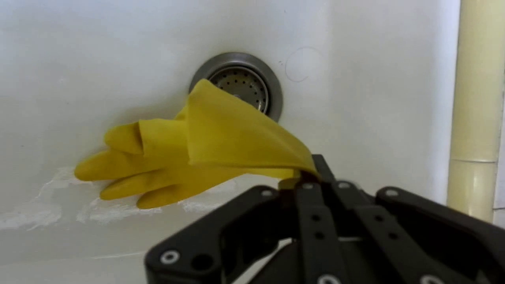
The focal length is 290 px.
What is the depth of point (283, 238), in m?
0.128
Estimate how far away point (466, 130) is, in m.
0.207
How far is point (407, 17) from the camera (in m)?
0.357
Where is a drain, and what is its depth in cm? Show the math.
Pixel: (274, 93)
Opposite edges: (200, 66), (282, 94)
Apparent size = √((282 − 200)² + (94 − 66)²) = 87 px
Actual size ≈ 10.2 cm
Distance from the camera = focal length × actual size / apparent size = 290 × 10.2 / 87 = 34.0 cm
